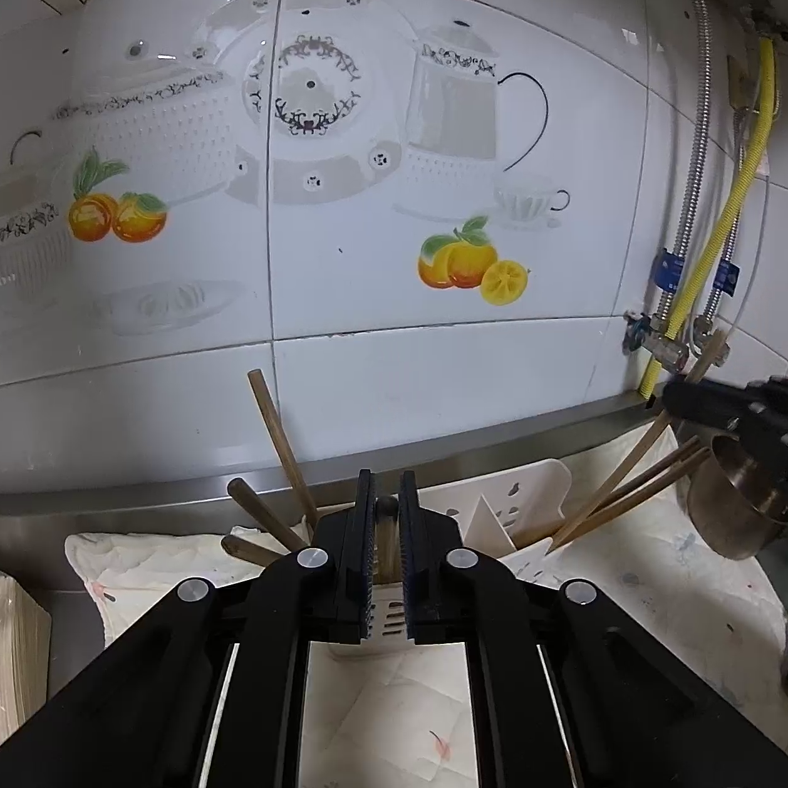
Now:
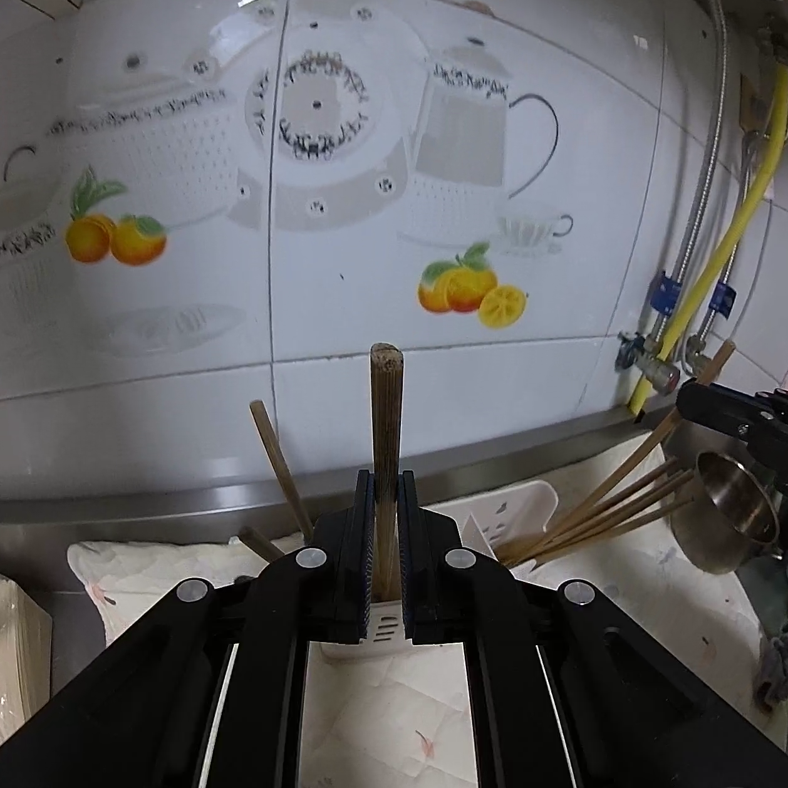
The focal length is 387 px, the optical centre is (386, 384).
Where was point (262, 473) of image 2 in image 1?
[266, 460]
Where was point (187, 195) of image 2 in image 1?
[187, 172]
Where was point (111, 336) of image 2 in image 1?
[111, 314]
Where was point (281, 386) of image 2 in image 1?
[282, 364]
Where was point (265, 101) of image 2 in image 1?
[261, 82]
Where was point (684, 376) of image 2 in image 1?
[692, 357]
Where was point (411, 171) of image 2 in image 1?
[405, 146]
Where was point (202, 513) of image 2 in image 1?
[203, 501]
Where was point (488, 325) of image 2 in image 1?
[490, 301]
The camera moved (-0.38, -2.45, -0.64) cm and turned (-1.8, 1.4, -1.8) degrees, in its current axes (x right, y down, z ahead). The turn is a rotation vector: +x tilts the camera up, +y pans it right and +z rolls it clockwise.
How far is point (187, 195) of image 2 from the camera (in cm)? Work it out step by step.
In image 1: (187, 172)
Lens distortion: too large to triangulate
Depth ≈ 17.1 cm
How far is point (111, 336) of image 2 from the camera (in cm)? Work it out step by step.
In image 1: (111, 314)
Lens distortion: too large to triangulate
Depth ≈ 19.4 cm
